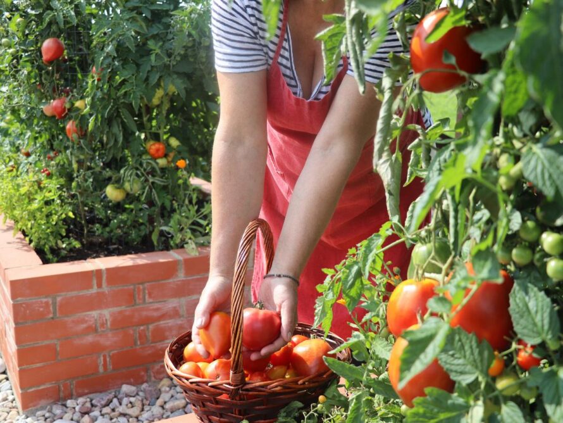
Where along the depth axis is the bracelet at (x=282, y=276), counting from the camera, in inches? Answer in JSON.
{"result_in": 64.6}
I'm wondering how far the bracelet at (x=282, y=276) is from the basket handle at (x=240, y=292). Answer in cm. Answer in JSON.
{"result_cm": 14.1}
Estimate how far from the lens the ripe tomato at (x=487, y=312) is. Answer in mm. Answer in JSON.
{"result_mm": 1047}
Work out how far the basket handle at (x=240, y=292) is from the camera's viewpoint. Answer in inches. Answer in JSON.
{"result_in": 59.7}
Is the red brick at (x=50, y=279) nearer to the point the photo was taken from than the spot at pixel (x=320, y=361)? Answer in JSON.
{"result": false}
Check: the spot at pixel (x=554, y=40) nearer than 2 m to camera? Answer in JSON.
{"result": true}
